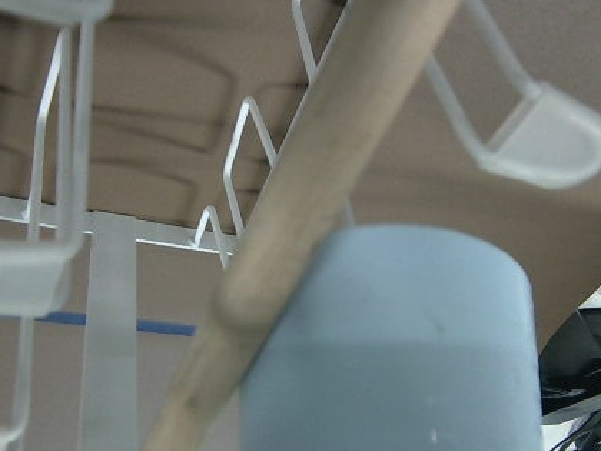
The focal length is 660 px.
The depth of the spot at pixel (x=315, y=90) is 9.8 centimeters.
The spot at pixel (x=328, y=158) sits 10.0 centimeters from the camera.
The spot at pixel (x=281, y=420) has a depth from the camera of 11.8 centimeters.
The depth at the spot at pixel (x=221, y=361) is 13.2 centimeters.
The straight-line distance between the spot at pixel (x=597, y=428) and the spot at pixel (x=132, y=69) is 73.5 centimeters.
Between the spot at pixel (x=597, y=428) and the spot at pixel (x=444, y=132), the greater distance from the camera belongs to the spot at pixel (x=597, y=428).
